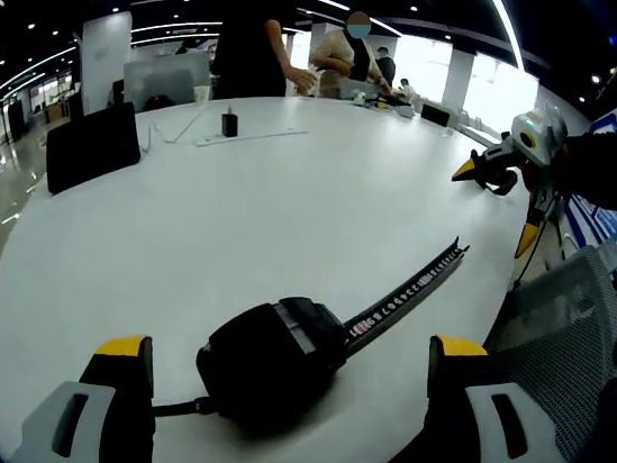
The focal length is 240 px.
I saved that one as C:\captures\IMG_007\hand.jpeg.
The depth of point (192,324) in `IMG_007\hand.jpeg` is 17.1 centimetres.
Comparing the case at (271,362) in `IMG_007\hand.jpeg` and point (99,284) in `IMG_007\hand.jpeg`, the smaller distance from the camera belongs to the case at (271,362) in `IMG_007\hand.jpeg`.
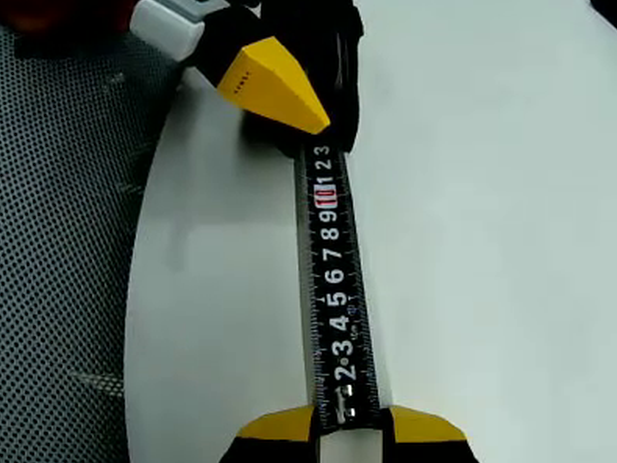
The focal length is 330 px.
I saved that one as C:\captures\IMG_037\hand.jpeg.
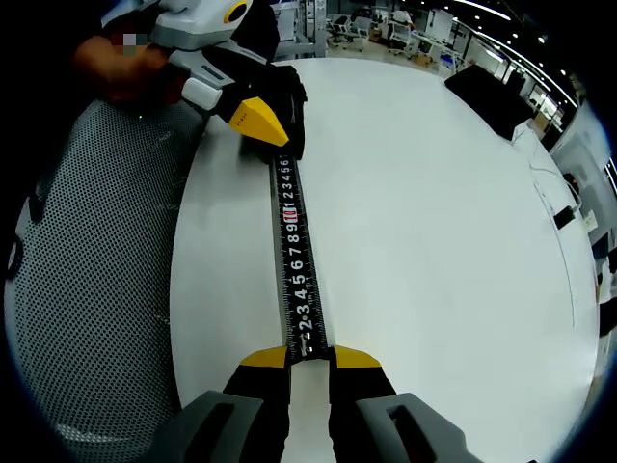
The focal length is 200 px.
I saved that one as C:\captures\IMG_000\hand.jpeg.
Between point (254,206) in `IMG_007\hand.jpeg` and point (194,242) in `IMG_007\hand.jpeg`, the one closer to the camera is point (194,242) in `IMG_007\hand.jpeg`.
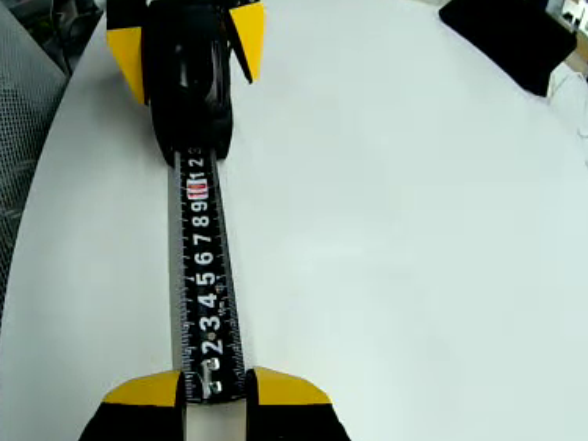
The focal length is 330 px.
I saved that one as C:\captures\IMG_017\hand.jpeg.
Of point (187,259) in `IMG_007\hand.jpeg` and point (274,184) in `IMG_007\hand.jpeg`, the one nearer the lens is point (187,259) in `IMG_007\hand.jpeg`.
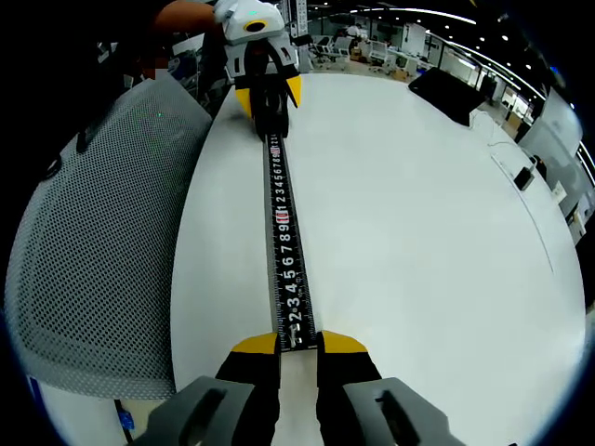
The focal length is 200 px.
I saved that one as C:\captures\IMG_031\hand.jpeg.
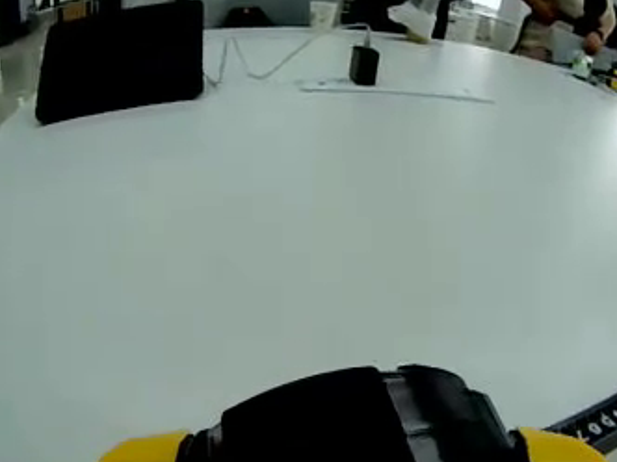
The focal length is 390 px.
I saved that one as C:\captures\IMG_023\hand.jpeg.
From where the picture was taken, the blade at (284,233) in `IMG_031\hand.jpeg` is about 15.8 centimetres away.
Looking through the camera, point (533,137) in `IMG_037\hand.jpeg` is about 16.8 centimetres away.
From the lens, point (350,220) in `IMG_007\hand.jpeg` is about 31.7 centimetres away.
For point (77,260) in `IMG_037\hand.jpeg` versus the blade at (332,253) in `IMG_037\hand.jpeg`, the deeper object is point (77,260) in `IMG_037\hand.jpeg`.
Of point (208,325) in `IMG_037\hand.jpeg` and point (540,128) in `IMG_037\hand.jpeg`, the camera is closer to point (208,325) in `IMG_037\hand.jpeg`.
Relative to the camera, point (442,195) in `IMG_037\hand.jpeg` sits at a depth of 15.6 centimetres.
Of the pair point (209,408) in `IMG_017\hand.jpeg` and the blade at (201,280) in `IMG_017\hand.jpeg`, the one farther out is the blade at (201,280) in `IMG_017\hand.jpeg`.
